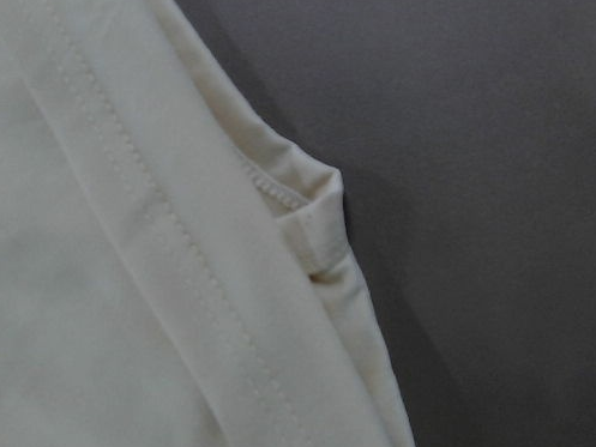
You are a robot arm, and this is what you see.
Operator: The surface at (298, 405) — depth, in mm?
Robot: About 152mm from the camera.
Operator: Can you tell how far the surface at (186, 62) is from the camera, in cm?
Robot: Maybe 16.5cm.
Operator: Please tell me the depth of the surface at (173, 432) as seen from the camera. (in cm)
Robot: It's about 16.5cm away.
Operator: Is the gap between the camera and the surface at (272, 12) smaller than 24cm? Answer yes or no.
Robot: yes
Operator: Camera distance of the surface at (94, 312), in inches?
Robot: I'd estimate 6.8in.
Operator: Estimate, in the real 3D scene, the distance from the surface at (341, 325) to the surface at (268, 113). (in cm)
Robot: They're about 6.5cm apart.
